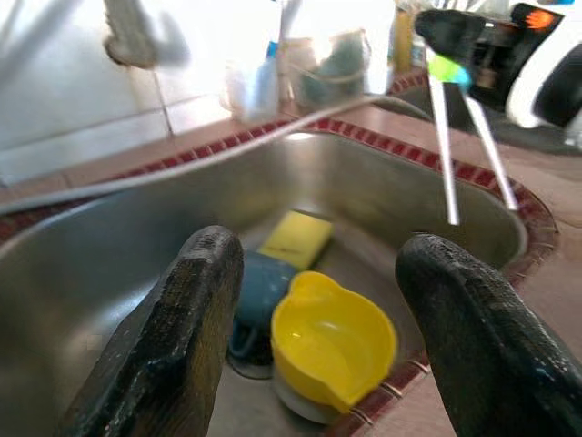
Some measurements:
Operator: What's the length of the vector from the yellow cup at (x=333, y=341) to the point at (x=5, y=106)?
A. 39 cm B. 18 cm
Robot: A
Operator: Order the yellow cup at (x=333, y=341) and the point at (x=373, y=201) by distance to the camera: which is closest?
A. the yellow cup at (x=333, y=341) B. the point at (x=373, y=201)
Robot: A
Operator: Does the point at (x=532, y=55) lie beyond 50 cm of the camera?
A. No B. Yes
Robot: A
